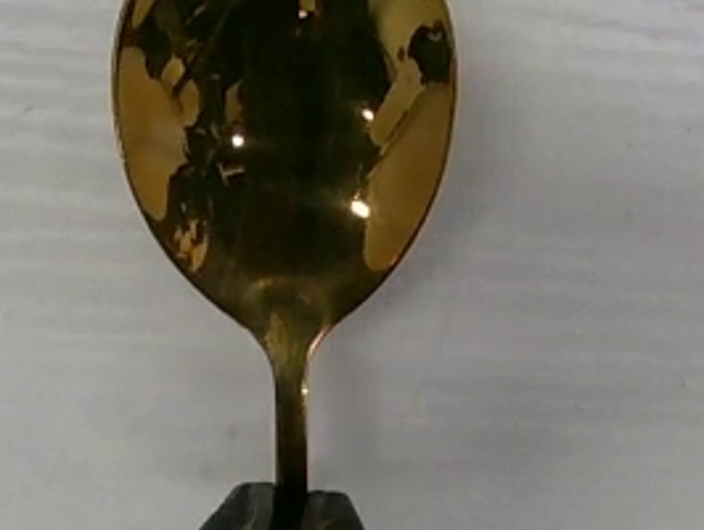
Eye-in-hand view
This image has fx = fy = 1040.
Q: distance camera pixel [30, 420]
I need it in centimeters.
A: About 16.1 cm from the camera.
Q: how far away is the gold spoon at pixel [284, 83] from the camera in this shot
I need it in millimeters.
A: Roughly 126 mm from the viewpoint.
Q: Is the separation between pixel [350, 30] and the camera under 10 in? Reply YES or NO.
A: YES
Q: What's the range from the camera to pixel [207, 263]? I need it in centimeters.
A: Depth: 12.9 cm.
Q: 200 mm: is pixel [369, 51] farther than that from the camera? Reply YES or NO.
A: NO
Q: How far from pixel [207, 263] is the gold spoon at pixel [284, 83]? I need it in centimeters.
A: Approximately 2.4 cm.
